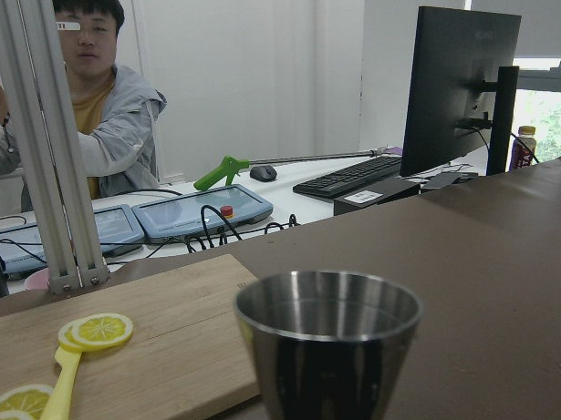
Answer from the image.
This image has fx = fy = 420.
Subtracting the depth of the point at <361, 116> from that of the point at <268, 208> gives -1290 mm.
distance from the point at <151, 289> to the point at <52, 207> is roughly 151 mm
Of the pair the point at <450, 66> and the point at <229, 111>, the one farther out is the point at <229, 111>.
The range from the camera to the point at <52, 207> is 501 mm.
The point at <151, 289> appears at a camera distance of 511 mm.
